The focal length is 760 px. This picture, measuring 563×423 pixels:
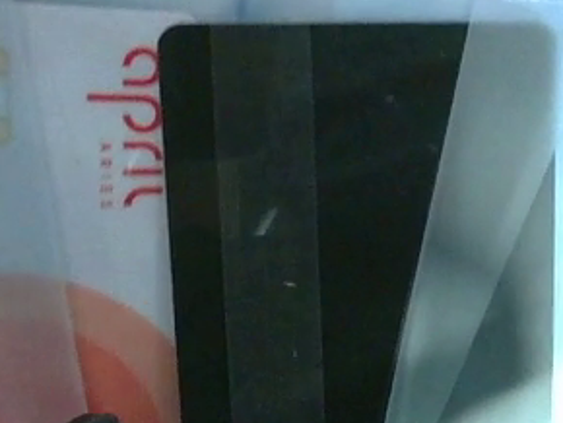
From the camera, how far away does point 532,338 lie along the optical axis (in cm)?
10.9

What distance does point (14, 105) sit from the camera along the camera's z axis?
92mm

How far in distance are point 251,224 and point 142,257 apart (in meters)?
0.01

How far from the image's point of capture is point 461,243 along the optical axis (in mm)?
105

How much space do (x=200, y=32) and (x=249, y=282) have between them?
3.2 centimetres

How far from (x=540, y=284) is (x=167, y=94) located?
0.193 feet

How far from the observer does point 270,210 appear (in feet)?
0.33

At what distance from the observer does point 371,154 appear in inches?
3.96

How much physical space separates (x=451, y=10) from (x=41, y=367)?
70 mm

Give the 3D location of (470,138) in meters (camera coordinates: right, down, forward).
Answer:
(0.026, -0.010, 0.103)

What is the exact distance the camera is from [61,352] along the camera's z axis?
0.328ft

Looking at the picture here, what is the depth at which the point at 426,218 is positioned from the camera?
0.10 meters

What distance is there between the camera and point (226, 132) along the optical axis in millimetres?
97

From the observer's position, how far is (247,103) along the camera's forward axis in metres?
0.10

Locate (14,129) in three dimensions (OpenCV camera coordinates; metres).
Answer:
(-0.031, -0.010, 0.093)

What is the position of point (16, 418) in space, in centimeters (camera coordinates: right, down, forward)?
(-3.3, 2.6, 10.1)

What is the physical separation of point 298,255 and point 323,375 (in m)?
0.02
